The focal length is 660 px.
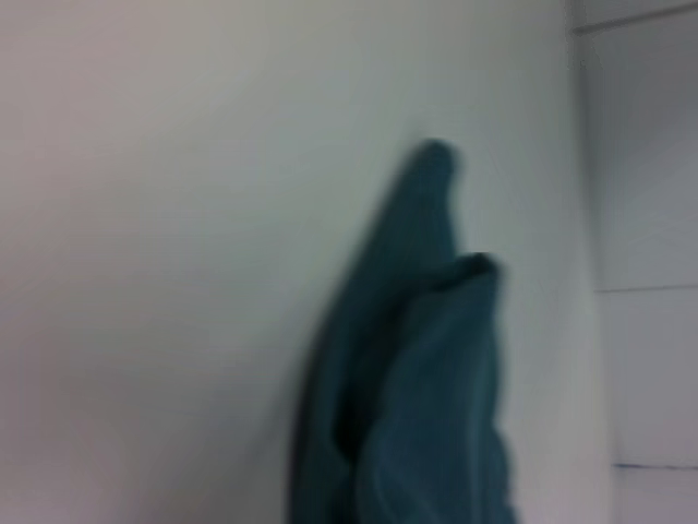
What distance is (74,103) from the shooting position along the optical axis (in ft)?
0.41

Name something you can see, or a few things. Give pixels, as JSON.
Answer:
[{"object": "shirt", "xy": [414, 382]}]

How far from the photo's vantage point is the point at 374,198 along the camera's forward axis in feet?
0.83

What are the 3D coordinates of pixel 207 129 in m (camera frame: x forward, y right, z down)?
(0.161, -0.032, -0.033)

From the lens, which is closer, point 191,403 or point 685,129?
point 191,403

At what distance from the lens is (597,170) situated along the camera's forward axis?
90.5cm

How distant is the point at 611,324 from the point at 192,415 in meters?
0.98

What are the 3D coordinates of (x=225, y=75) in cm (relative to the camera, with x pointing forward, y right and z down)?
(16.9, -2.9, -4.8)

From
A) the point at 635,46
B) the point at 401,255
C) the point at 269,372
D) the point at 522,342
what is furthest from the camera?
the point at 635,46

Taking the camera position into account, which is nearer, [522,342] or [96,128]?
[96,128]

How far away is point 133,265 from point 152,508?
1.97 inches

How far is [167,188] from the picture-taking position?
0.484 feet

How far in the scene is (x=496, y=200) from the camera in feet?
1.41

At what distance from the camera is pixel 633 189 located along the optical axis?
0.90 metres

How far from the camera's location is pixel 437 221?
309 mm

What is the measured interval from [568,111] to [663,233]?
0.26 metres

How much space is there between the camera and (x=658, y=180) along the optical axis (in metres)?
0.89

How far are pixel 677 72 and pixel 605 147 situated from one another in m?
0.12
